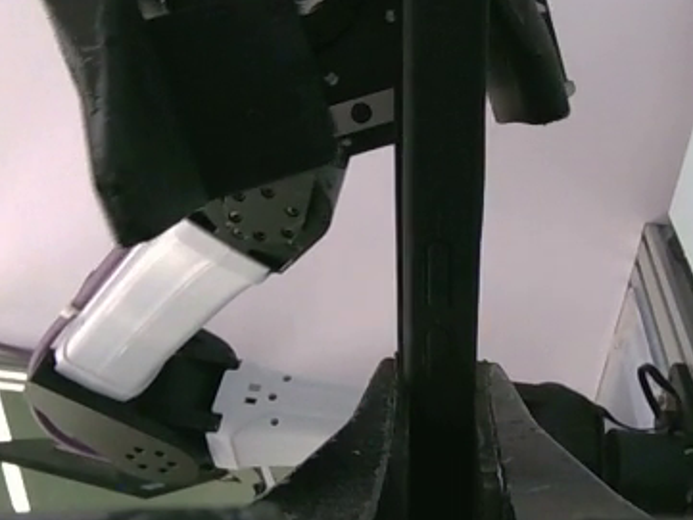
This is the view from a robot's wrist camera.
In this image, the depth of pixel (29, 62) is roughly 0.765 m.
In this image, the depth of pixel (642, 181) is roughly 0.717 m.
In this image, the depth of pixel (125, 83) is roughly 0.154 m.
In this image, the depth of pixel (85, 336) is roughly 0.455 m.
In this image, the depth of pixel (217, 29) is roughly 0.194 m.
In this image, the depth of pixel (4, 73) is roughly 0.776 m.
